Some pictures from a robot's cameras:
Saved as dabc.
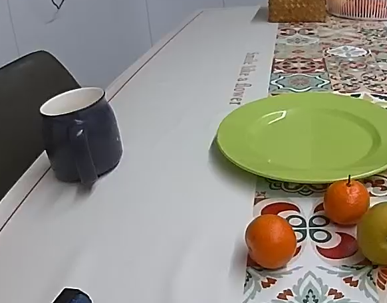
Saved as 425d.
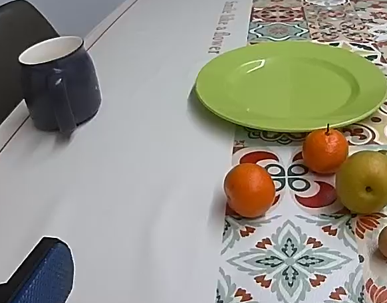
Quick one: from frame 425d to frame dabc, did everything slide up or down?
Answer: down
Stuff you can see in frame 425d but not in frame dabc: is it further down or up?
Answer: down
